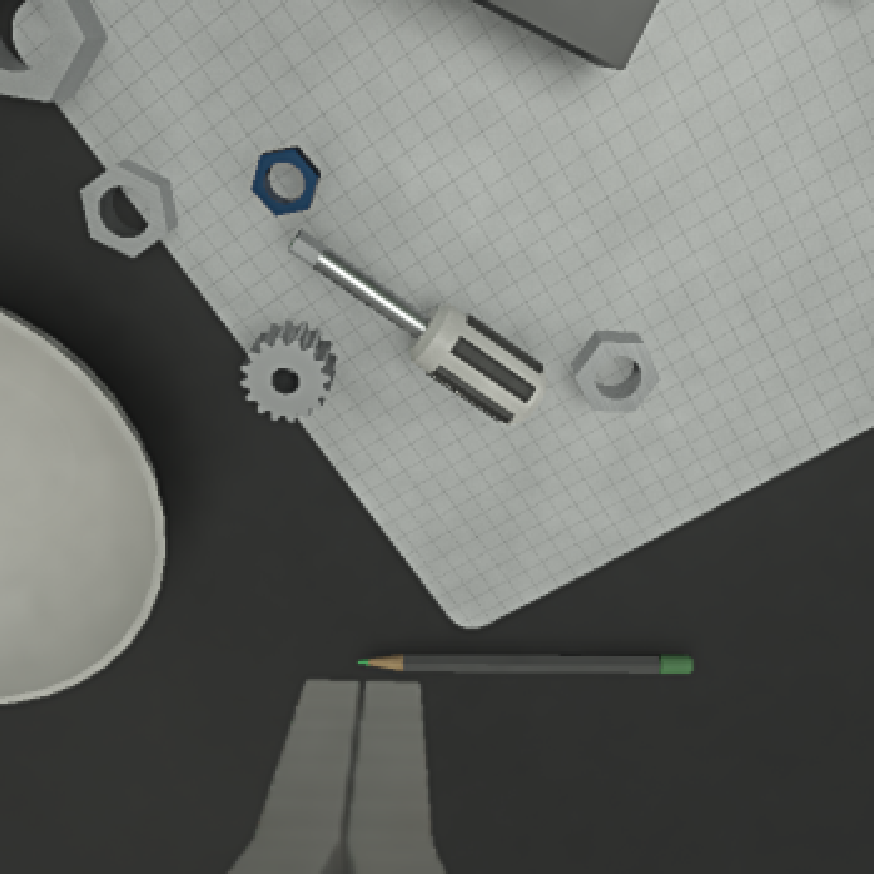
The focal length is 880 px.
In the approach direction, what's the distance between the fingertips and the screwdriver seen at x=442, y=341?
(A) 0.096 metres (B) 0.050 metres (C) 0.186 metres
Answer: (C) 0.186 metres
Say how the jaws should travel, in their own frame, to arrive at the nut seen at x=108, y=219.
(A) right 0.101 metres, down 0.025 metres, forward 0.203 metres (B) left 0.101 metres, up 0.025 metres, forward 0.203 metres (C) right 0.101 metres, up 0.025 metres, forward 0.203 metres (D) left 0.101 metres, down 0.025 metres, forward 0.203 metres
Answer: (B) left 0.101 metres, up 0.025 metres, forward 0.203 metres
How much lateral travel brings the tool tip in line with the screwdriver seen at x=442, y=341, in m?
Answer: Right 0.010 metres.
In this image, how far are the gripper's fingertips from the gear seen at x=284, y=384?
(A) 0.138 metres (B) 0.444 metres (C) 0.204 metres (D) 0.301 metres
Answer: (C) 0.204 metres
